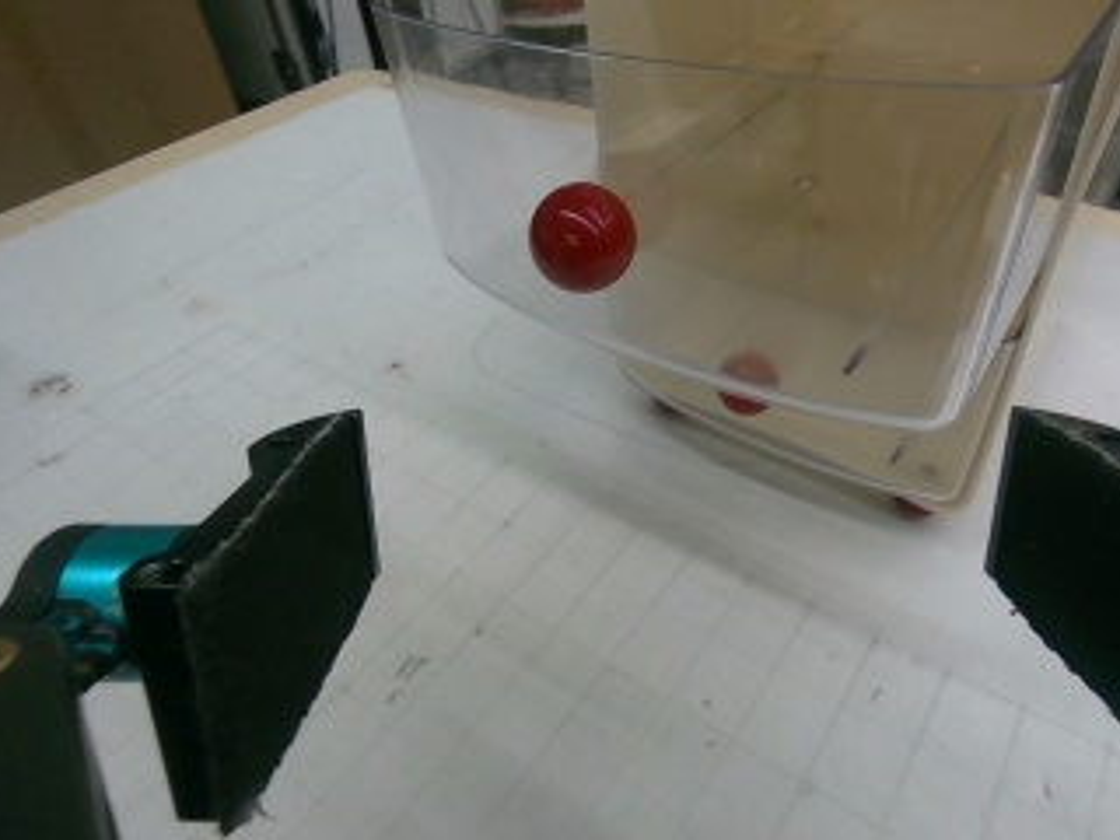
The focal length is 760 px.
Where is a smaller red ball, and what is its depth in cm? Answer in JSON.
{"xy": [582, 232], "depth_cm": 11.9}
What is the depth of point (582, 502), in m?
0.256
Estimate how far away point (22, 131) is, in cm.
144.8
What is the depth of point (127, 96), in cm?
157.1
